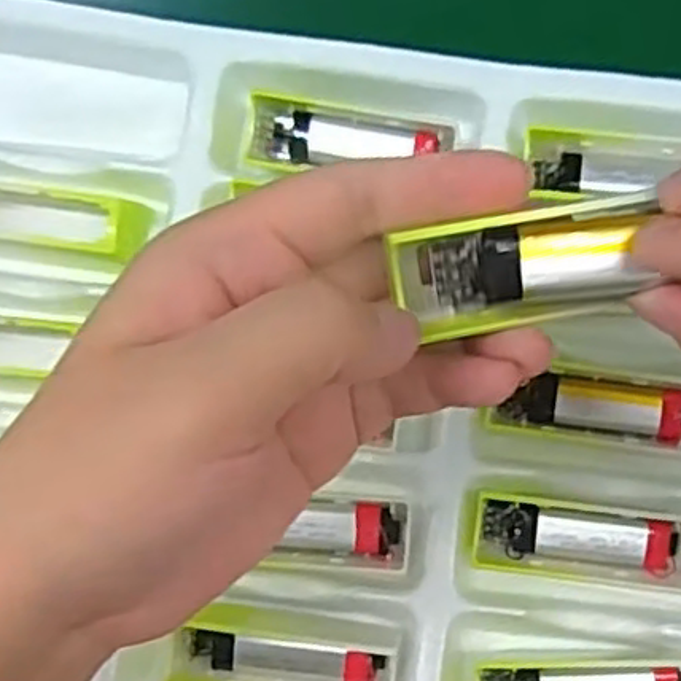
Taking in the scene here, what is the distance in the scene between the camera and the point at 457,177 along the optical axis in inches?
9.34

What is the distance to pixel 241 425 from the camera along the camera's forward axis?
0.19m

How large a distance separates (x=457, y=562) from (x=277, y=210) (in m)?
0.16

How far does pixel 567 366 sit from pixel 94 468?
0.20 meters

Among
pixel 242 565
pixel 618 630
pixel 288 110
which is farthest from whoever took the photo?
pixel 288 110

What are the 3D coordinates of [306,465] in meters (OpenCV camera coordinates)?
(-0.009, 0.033, 0.251)

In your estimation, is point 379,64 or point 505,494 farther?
point 379,64

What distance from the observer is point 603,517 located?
0.32 m

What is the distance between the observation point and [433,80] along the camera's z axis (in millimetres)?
376

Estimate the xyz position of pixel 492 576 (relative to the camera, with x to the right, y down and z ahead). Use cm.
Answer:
(5.3, 8.3, 32.4)

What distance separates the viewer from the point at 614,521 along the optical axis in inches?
12.67

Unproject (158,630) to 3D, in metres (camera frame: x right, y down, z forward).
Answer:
(-0.046, 0.075, 0.245)

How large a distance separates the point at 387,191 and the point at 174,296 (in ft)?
0.19

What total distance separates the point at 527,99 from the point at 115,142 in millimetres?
163

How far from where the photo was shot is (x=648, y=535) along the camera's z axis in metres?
0.32

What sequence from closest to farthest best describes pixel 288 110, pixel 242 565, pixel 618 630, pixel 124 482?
pixel 124 482 → pixel 242 565 → pixel 618 630 → pixel 288 110

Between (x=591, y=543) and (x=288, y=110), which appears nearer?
(x=591, y=543)

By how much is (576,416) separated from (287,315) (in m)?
0.17

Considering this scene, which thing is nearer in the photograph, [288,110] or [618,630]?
[618,630]

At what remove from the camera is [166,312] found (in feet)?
0.69

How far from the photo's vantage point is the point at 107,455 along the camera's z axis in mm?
187

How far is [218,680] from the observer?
327mm

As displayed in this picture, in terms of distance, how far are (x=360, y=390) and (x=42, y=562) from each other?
3.61 inches
